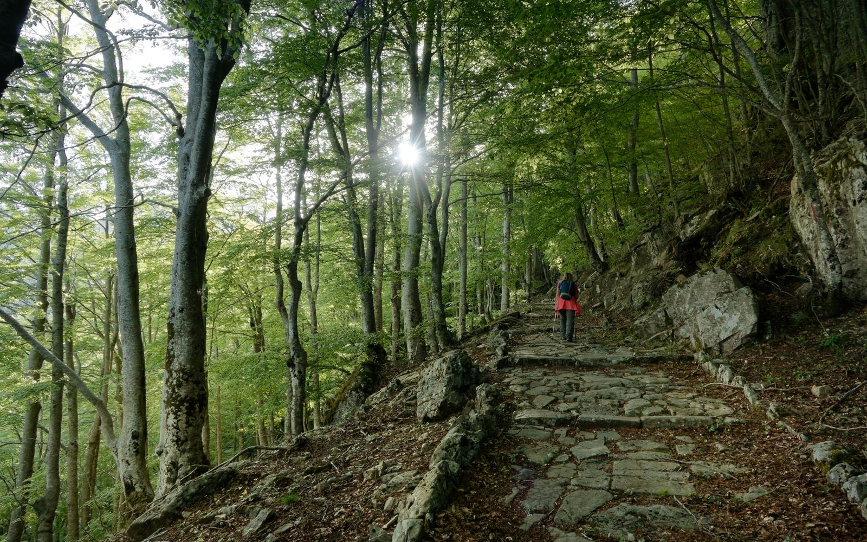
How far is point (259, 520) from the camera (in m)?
3.66
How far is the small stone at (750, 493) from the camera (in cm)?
312.7
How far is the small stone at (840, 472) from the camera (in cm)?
292.2
